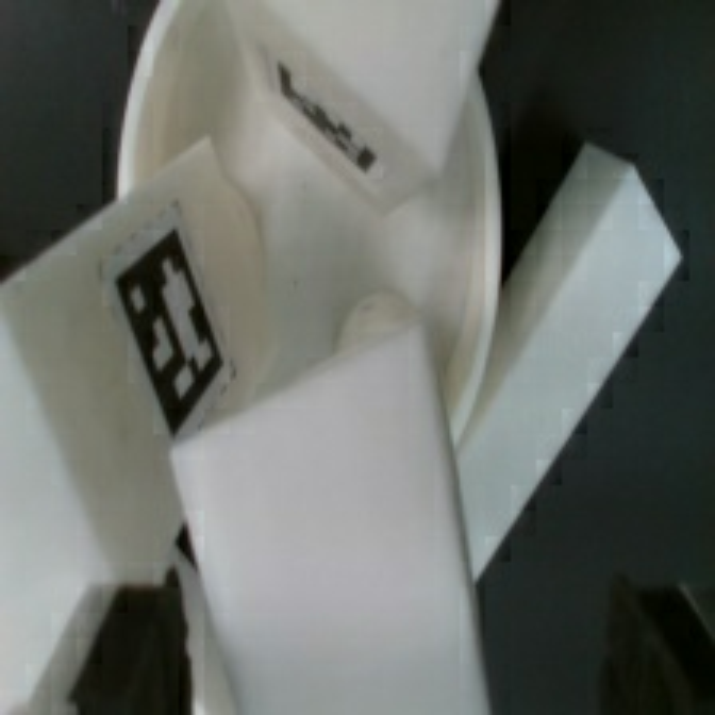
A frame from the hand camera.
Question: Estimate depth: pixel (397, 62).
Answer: 6.7 cm

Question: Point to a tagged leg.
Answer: (154, 327)

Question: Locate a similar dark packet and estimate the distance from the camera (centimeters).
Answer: similar dark packet not found

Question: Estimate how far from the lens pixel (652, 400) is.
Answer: 17.4 cm

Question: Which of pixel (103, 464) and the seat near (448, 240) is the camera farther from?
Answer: the seat near (448, 240)

